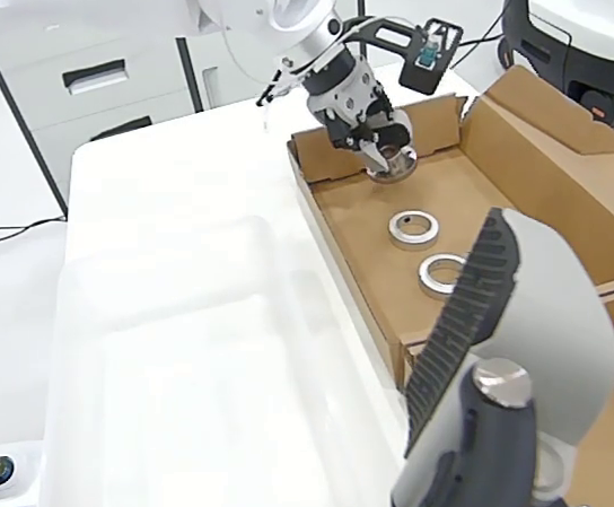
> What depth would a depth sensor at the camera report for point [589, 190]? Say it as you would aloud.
Fifty-four centimetres.
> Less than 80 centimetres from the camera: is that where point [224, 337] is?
Yes.
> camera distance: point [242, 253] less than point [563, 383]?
No.
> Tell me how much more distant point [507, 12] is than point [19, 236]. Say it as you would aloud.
Twenty-six centimetres.
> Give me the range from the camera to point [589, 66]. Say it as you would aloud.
One hundred seventy centimetres.
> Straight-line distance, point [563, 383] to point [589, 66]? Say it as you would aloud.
One hundred eighty-nine centimetres.
